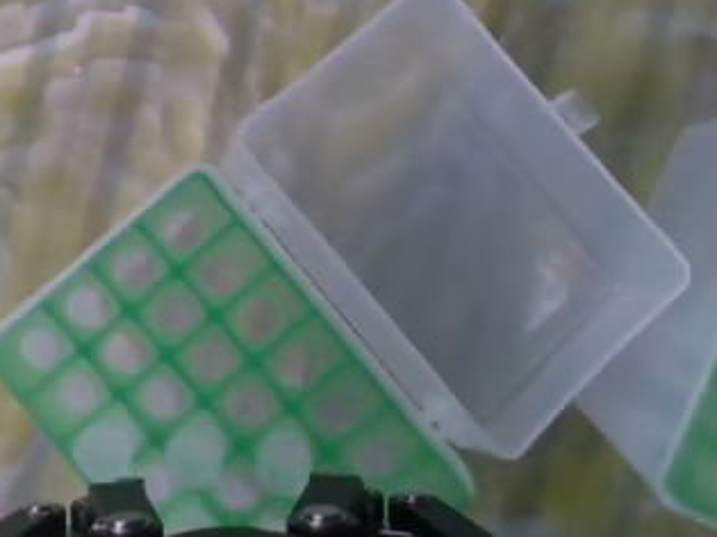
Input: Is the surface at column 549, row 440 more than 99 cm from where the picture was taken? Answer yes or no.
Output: No
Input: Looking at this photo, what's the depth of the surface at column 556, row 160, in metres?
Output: 0.343
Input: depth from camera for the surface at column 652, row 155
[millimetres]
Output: 421
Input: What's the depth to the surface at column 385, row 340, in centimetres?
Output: 30.0
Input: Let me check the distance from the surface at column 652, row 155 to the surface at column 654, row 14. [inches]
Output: 2.2
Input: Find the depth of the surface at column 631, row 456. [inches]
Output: 13.3
